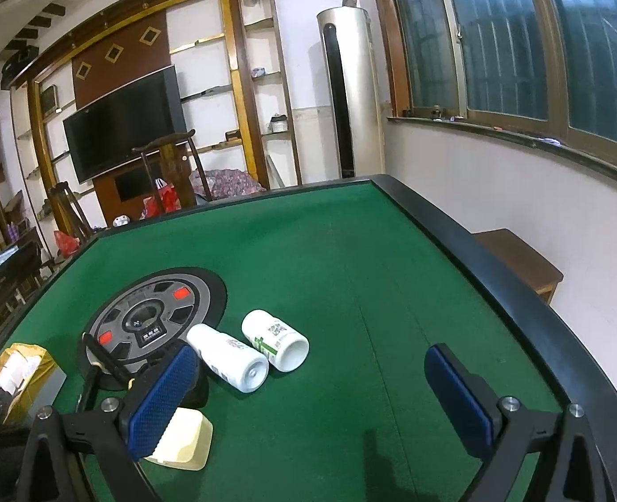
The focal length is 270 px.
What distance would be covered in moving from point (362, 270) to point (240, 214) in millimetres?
344

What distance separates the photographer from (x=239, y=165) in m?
2.19

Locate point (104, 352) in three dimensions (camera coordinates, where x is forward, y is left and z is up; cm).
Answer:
(21.8, 22.1, -10.6)

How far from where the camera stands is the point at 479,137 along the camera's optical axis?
995mm

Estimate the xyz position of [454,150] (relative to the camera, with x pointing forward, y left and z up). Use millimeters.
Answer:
(1216, -760, 532)

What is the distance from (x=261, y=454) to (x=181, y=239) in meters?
0.46

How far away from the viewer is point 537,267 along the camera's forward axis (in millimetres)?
681

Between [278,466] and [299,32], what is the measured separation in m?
2.50

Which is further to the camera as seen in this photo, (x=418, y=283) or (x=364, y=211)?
(x=364, y=211)

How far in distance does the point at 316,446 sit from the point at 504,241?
1039 millimetres

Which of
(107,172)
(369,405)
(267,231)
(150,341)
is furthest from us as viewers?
(107,172)

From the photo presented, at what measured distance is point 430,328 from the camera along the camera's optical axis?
226 mm

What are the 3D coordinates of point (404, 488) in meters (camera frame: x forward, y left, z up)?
(0.110, -0.058, -0.142)

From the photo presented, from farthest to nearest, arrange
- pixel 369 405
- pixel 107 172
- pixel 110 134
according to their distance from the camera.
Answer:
pixel 107 172 > pixel 110 134 > pixel 369 405

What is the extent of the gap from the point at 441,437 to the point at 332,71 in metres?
1.98

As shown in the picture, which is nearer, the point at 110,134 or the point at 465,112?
the point at 465,112

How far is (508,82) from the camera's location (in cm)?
83.0

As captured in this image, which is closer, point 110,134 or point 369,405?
point 369,405

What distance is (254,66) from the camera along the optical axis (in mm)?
1795

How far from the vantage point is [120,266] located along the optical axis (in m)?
0.45

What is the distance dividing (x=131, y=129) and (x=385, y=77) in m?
2.08

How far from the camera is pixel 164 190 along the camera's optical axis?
188.7 cm

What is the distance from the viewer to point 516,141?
0.76 meters
